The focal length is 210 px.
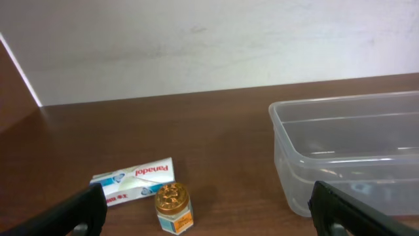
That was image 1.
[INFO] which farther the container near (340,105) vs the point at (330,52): point at (330,52)
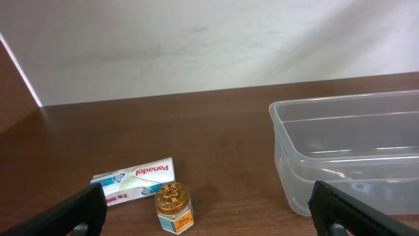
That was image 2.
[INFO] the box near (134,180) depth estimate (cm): 29.9
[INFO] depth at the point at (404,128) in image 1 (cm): 31.5
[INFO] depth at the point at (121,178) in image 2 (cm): 30.3
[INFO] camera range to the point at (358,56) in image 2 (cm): 57.9
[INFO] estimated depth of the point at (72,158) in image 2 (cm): 41.2
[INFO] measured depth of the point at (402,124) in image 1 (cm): 31.2
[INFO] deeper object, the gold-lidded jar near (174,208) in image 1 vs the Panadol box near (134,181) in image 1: Panadol box
